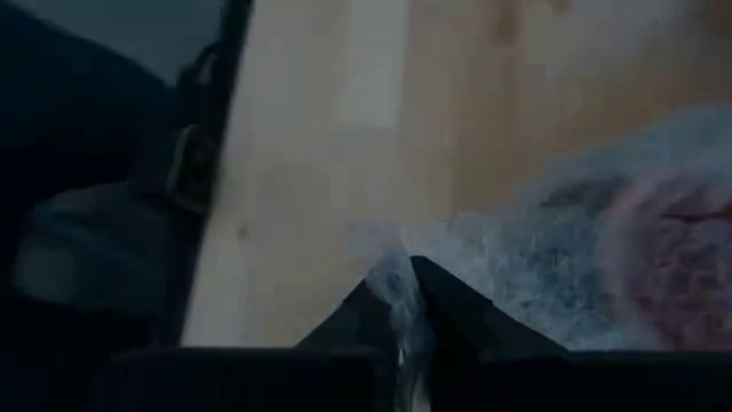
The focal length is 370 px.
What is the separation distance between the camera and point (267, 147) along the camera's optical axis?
0.253 metres

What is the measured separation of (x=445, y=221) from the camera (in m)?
0.242

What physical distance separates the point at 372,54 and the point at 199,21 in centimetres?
13.3

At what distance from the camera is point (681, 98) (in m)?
0.272

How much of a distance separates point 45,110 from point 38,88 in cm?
1.8

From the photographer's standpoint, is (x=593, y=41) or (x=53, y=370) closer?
(x=53, y=370)

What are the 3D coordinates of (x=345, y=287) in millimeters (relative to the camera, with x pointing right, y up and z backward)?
(-13, -49, -229)

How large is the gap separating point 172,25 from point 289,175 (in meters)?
0.151

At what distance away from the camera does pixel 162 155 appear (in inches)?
7.99

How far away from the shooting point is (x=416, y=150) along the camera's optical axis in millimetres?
255

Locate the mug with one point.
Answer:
(686, 258)

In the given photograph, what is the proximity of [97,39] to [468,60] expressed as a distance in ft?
0.897

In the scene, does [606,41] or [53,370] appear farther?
[606,41]

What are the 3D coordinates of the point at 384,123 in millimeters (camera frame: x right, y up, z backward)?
(12, 59, -260)

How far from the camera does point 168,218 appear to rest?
0.238 meters

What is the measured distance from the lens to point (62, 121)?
0.253 meters

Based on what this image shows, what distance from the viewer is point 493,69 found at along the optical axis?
272mm
